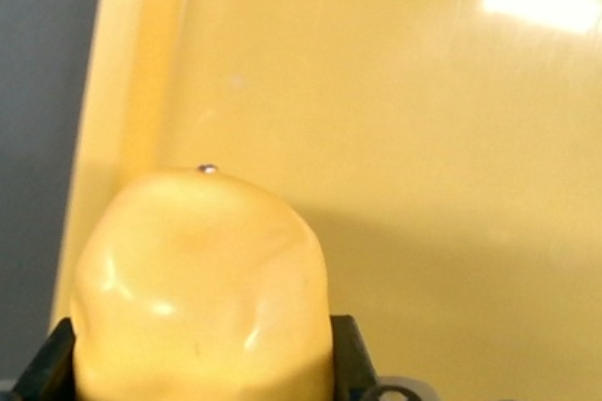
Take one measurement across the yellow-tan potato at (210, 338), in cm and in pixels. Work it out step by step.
Physical size ≈ 5.9 cm
Edge pixels: (76, 338), (331, 338)
Apparent size = 331 - 76 = 255 px
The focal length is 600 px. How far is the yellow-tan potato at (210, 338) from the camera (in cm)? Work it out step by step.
Depth = focal length · physical size / apparent size = 600 · 5.9 / 255 = 13.9 cm
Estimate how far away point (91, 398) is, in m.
0.131
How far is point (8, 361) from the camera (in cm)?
24.7
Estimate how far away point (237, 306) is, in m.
0.128
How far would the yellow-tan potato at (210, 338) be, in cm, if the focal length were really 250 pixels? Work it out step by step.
Depth = focal length · physical size / apparent size = 250 · 5.9 / 255 = 5.8 cm
